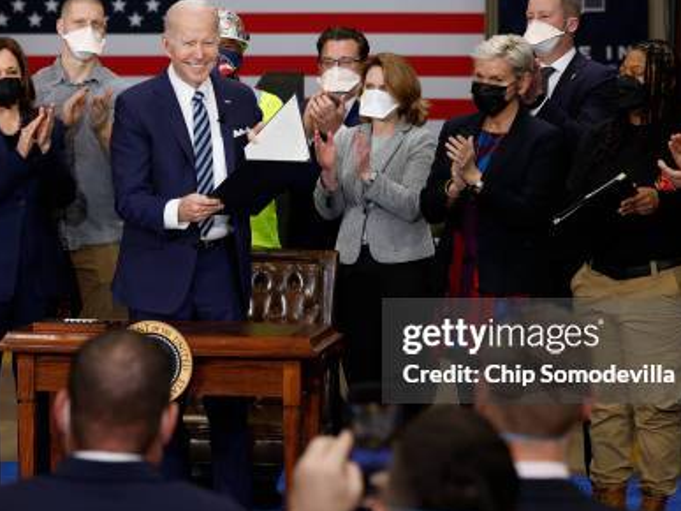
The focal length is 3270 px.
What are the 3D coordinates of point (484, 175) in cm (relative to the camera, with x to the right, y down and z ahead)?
(50, -28, 1127)

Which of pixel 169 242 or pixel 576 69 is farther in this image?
pixel 576 69

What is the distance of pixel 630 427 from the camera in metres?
11.4

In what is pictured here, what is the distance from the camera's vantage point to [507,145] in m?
11.4

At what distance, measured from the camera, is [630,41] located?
20.7 m

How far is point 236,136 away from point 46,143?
95cm

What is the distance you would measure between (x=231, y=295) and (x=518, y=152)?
1278 millimetres

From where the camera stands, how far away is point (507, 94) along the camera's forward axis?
446 inches

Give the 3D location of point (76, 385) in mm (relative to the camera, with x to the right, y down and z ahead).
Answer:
(-471, 231, 5832)

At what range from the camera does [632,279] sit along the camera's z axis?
438 inches

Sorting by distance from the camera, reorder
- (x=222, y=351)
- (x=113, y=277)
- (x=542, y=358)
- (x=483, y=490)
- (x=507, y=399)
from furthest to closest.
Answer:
(x=113, y=277) → (x=222, y=351) → (x=542, y=358) → (x=507, y=399) → (x=483, y=490)

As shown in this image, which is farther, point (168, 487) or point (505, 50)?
point (505, 50)

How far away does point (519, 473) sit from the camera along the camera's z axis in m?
5.72

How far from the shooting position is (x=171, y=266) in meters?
10.5

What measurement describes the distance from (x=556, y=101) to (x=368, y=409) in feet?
21.7

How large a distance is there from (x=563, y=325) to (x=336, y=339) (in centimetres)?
82

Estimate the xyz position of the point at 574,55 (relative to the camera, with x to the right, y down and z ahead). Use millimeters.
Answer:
(896, -765, 12544)

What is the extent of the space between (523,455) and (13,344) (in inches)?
182

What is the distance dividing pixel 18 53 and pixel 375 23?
10.4 metres

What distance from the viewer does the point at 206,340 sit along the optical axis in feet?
32.6

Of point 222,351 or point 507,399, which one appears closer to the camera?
point 507,399

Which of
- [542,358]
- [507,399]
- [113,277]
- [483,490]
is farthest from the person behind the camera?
[113,277]

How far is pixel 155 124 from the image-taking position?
34.7ft
